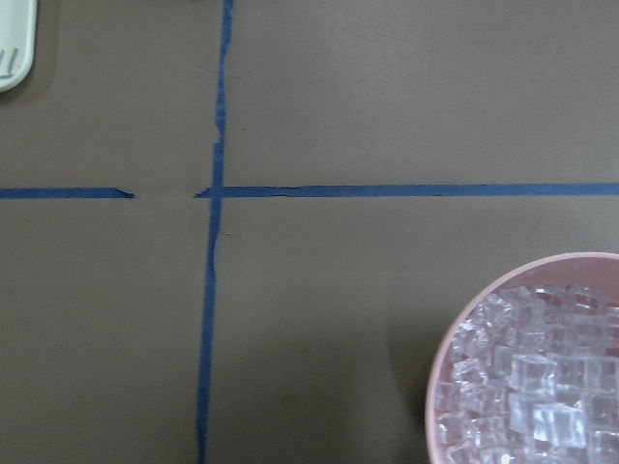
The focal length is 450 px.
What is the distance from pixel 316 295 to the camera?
1.229ft

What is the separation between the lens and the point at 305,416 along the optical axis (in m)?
0.36

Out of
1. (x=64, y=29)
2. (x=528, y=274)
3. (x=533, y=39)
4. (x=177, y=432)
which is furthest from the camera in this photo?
(x=64, y=29)

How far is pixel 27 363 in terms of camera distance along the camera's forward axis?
0.38 metres

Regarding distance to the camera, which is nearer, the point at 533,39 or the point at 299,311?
the point at 299,311

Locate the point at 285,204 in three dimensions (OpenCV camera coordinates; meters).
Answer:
(-0.022, -0.023, 0.389)

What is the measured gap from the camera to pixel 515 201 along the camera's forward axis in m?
0.38

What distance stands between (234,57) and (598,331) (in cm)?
37.0

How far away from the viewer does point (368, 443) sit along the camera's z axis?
35.3cm

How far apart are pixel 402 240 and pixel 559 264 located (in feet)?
0.41

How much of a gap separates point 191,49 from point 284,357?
292 millimetres

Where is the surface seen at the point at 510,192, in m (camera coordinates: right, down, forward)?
(0.169, -0.032, 0.379)

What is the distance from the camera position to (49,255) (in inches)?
15.50

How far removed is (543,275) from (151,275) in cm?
30.6

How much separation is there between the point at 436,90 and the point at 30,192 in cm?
37.7

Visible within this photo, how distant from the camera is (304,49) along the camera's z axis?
41.1 cm

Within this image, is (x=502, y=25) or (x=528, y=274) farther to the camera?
(x=502, y=25)

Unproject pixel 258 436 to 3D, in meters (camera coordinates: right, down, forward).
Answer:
(-0.042, 0.166, 0.359)

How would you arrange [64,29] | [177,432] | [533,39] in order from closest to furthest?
[177,432]
[533,39]
[64,29]

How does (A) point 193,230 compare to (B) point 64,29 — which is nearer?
(A) point 193,230

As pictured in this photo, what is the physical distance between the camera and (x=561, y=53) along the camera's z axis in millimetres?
396

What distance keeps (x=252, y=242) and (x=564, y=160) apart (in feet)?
0.90

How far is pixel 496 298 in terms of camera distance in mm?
315
